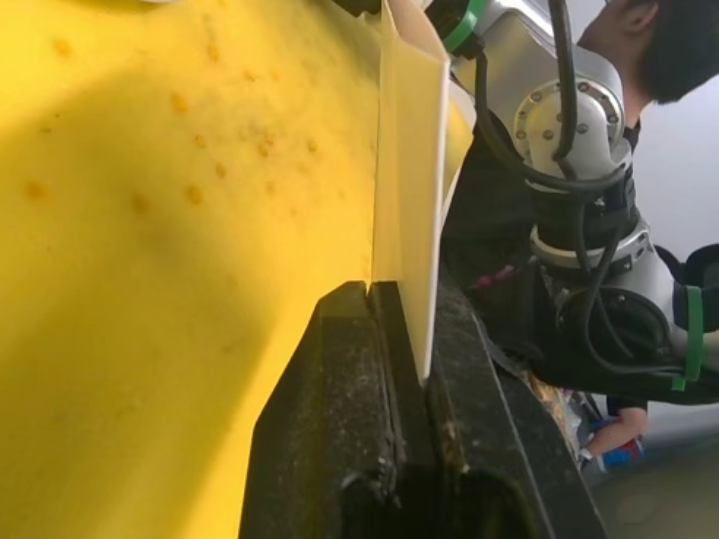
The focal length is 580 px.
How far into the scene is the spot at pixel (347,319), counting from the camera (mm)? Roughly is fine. 75
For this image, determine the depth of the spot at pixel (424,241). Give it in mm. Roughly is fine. 67
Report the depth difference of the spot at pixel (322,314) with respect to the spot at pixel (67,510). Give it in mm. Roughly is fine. -20
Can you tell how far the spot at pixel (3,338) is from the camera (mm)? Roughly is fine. 97
